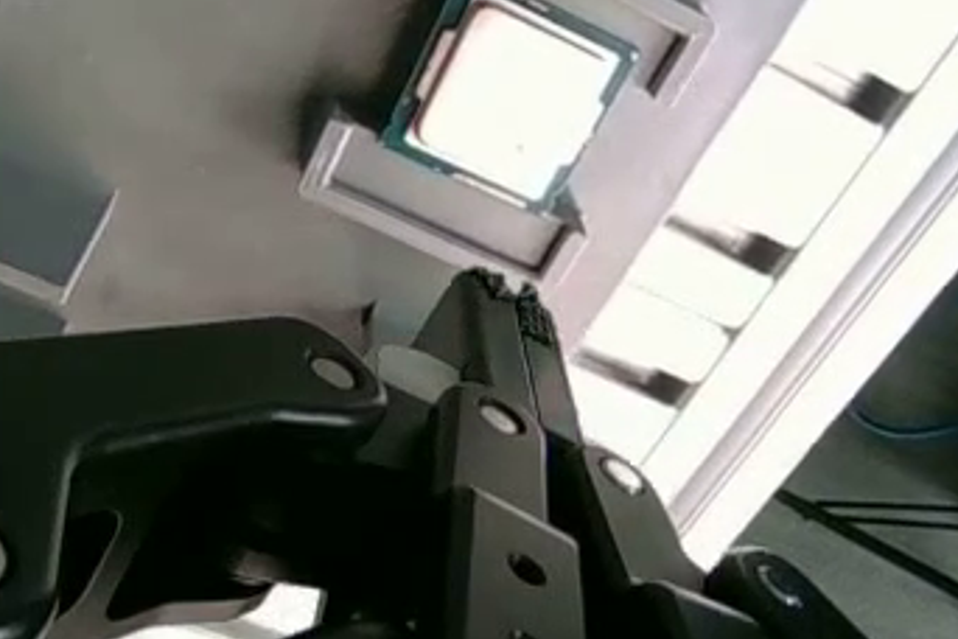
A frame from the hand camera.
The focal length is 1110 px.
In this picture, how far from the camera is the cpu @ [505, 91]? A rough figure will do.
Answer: Estimated at 21 cm.
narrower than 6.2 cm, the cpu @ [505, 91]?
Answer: yes
